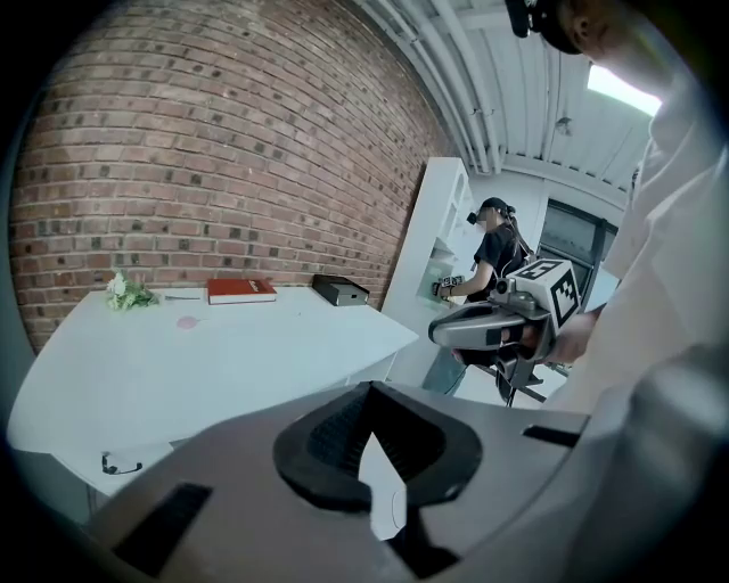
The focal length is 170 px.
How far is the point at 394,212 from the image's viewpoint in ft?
3.99

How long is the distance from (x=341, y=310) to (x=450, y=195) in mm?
1117

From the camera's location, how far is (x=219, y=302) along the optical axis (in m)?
0.48

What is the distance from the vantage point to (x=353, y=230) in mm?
1010

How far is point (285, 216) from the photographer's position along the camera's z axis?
0.69 metres

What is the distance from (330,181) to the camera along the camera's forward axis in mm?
766

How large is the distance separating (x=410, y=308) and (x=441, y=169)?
111.9 centimetres

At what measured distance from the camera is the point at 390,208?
1.16 m

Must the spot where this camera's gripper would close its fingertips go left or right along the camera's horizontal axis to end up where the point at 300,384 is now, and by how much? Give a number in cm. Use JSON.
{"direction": "left", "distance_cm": 15.0}

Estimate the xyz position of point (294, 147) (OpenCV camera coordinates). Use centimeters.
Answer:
(-31.2, -63.7, 56.9)

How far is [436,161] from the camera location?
109.8 centimetres

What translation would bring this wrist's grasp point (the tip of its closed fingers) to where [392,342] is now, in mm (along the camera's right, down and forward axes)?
(85, 120, 510)

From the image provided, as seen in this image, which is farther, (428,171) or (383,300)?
(383,300)

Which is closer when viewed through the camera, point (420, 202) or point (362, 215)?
point (362, 215)

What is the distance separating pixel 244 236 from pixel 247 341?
461mm

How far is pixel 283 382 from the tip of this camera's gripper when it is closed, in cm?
30.5

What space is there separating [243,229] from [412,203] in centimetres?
127.1

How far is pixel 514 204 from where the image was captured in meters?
1.66

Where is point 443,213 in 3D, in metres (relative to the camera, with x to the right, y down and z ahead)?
(0.552, -0.595, 1.115)

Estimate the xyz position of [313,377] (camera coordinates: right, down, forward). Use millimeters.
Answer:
(-120, 185, 357)

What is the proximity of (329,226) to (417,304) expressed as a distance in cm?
83.1

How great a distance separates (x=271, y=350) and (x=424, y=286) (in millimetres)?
1151

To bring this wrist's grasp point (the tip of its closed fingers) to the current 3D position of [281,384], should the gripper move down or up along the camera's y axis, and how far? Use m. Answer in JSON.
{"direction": "down", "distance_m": 0.129}

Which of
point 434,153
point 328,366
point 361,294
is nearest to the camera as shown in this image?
point 328,366

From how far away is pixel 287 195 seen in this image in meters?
0.65

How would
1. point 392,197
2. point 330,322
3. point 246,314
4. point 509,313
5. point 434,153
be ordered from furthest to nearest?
point 434,153 → point 392,197 → point 330,322 → point 246,314 → point 509,313
